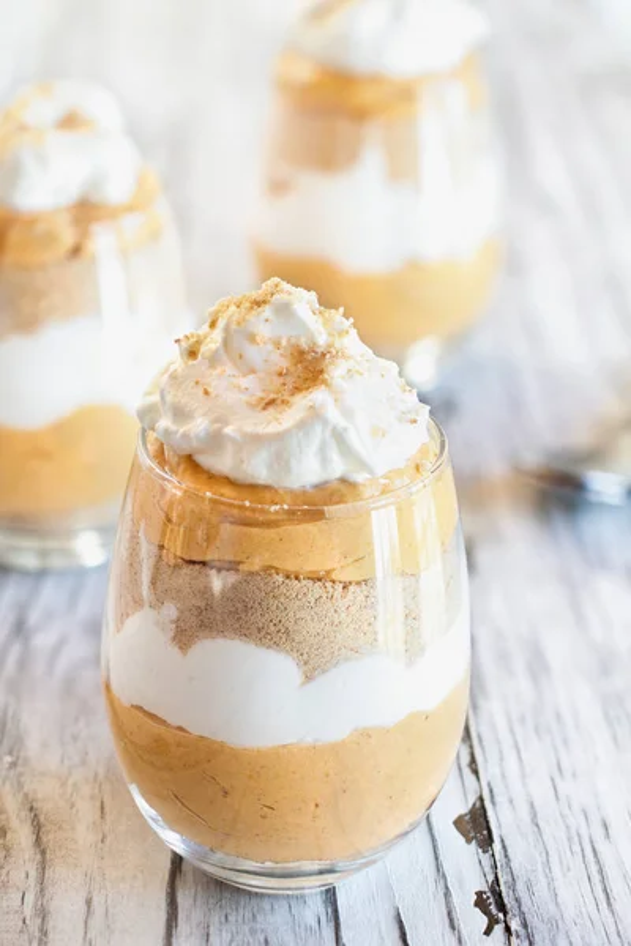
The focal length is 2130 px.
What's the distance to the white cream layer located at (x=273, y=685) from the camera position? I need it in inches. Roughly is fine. 18 in
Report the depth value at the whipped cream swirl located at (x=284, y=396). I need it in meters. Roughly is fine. 0.48 m
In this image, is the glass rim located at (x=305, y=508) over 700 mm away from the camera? No
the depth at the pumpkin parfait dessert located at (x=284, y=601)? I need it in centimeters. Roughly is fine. 46 cm
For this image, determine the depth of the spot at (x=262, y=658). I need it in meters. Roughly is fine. 0.46 m
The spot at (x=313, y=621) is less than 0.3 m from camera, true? No
